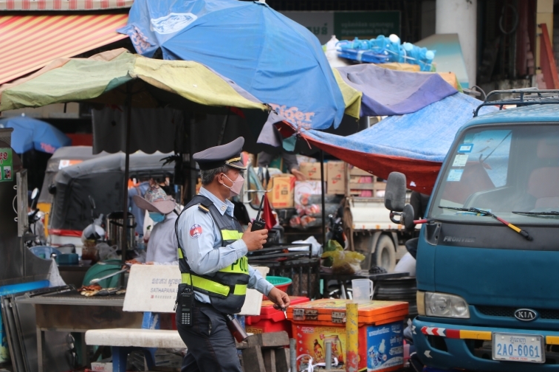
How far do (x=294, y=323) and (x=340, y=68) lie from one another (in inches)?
341

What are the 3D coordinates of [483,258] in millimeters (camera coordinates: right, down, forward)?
(1449, 517, 11003)

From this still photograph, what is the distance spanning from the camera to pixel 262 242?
9.22 metres

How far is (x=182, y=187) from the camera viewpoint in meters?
21.6

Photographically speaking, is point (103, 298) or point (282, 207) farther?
point (282, 207)

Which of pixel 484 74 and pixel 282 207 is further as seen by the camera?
pixel 484 74

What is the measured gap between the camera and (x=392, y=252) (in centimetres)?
3061

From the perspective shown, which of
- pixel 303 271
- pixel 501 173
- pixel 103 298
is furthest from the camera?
pixel 303 271

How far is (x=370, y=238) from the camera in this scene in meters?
29.9

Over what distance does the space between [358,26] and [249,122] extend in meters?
26.7

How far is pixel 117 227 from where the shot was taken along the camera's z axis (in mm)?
23102

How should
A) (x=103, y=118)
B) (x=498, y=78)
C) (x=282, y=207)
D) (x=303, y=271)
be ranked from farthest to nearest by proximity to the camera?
(x=498, y=78) → (x=282, y=207) → (x=103, y=118) → (x=303, y=271)

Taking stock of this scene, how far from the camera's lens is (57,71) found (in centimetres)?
1515

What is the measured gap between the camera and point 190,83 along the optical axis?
48.5 ft

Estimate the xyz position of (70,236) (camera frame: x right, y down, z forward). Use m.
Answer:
(-4.28, 1.04, 31.66)

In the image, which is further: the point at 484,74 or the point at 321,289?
the point at 484,74

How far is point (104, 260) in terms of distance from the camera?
19961 millimetres

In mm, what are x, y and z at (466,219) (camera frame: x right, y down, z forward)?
(1383, 249, 11456)

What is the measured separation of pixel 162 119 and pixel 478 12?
78.1ft

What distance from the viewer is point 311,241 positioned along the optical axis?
22.6 metres

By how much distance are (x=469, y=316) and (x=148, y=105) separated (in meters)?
9.57

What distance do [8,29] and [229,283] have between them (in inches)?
414

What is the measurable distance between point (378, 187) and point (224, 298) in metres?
21.5
